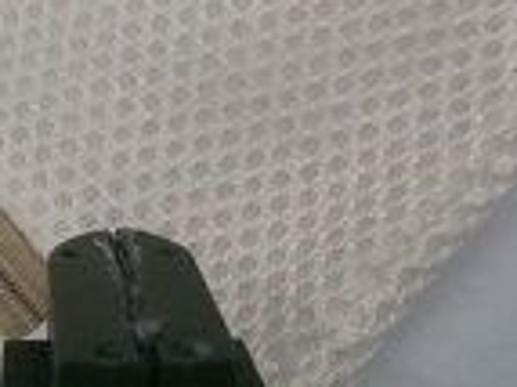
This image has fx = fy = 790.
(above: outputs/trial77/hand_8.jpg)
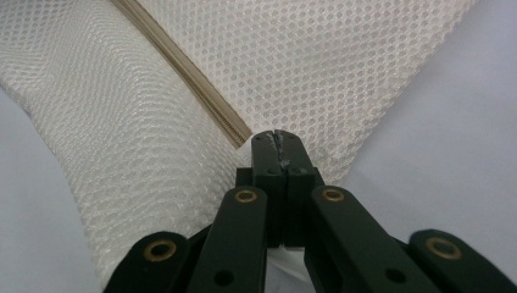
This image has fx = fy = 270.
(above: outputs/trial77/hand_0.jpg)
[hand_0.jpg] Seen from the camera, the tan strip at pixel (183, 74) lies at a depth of 134 millimetres.
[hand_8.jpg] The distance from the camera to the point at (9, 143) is 119 millimetres.
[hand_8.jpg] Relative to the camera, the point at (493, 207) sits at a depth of 109 millimetres.
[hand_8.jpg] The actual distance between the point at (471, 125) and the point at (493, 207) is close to 11 millimetres.
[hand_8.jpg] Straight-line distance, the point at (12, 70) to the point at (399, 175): 63 millimetres.
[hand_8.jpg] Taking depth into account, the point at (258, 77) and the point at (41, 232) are 39 millimetres apart.
